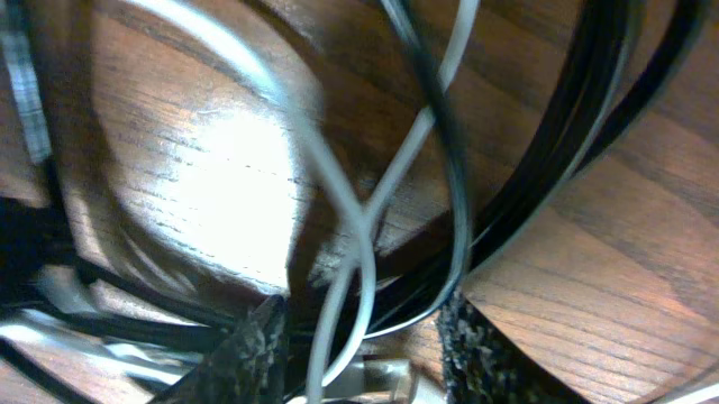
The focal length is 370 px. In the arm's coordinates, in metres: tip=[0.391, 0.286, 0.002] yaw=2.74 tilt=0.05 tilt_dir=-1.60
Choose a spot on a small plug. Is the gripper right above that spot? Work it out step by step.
Small plug: at (382, 376)
Going straight down, the gripper lands at: (356, 318)
Gap right in the image ~ 0.009 m
Gap up in the image ~ -0.026 m
Image right, in the arm's axes = (cos(yaw), sin(yaw)) = (cos(2.74), sin(2.74)) = (-0.920, 0.391)
Image up, in the arm's axes = (-sin(yaw), cos(yaw)) = (-0.391, -0.920)
Move = gap right * image right + gap up * image up = 0.009 * (-0.920, 0.391) + (-0.026) * (-0.391, -0.920) = (0.002, 0.027) m
New position = tip + move = (0.391, 0.286) + (0.002, 0.027) = (0.393, 0.313) m
Distance to move = sqrt(0.002**2 + 0.027**2) = 0.027 m
Lined up (within 0.02 m)? 0.027 >= 0.02, so no
